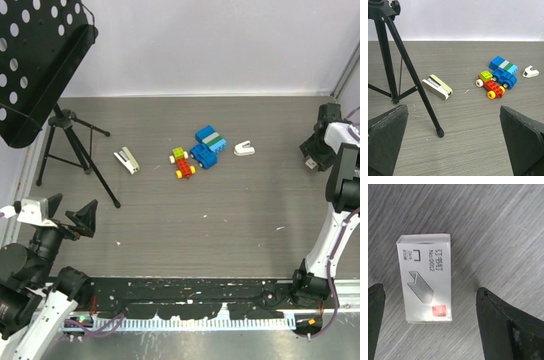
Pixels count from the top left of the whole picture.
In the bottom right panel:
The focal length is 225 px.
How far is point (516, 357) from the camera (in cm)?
7.3
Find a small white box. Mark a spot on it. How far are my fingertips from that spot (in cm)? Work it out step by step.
Where the fingertips would meet: pixel (429, 290), depth ≈ 14.9 cm
Small white box: pixel (424, 277), depth ≈ 13.5 cm
Forward = object depth - fingertip depth = 13.5 - 14.9 = -1.4 cm
Right of the fingertips ≈ -0.3 cm
Down from the fingertips ≈ -0.9 cm
Distance = sqrt(forward^2 + right^2 + down^2) = sqrt((-1.4)^2 + (-0.3)^2 + (-0.9)^2) = 1.7 cm
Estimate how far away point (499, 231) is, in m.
0.14
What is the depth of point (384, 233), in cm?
14.2
